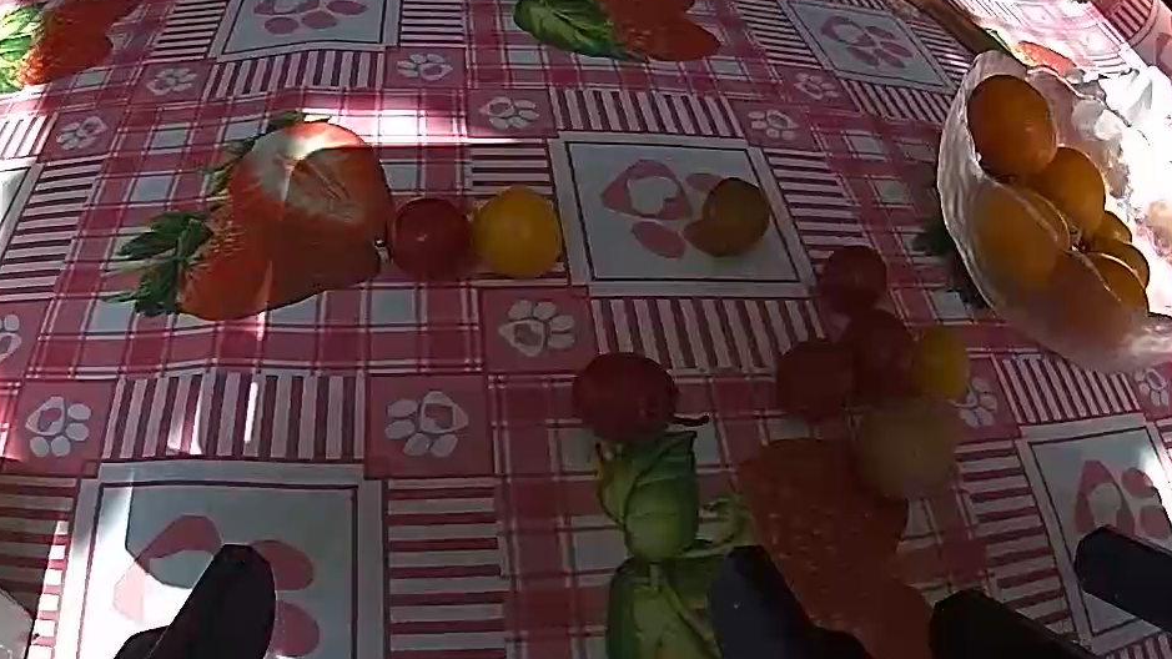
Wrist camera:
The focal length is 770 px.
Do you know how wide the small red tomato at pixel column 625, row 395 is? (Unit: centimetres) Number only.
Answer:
2.5
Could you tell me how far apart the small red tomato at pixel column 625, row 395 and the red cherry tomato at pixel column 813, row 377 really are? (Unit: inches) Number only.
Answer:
1.9
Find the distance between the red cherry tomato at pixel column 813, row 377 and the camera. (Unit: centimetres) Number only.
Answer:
17.7
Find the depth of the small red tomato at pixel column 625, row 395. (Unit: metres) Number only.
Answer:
0.178
